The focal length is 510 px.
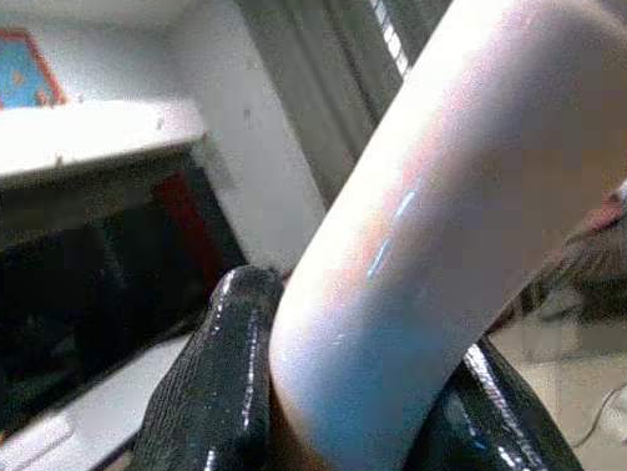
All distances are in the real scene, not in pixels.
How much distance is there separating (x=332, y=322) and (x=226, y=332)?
0.015m

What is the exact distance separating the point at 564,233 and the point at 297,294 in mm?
34

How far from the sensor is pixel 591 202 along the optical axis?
64 mm

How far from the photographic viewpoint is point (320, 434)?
6.3cm

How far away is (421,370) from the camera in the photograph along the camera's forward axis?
61 millimetres

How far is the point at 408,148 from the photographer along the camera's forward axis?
0.062 meters

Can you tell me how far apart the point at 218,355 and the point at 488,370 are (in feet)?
0.112

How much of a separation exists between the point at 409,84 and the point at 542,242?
0.085ft

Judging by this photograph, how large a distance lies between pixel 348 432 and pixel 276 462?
1.1cm

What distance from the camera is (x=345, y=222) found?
65 mm

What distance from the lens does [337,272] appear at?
6.3cm

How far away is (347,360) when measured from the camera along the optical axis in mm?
61

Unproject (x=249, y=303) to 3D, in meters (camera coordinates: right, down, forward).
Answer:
(-0.009, 0.010, 0.074)

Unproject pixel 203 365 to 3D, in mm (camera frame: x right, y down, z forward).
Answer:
(-13, 16, 61)

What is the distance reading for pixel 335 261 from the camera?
0.064 metres

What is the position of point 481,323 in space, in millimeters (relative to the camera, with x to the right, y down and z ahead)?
(20, 11, 62)

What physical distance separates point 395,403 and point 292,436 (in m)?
0.014

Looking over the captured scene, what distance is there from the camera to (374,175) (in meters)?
0.064
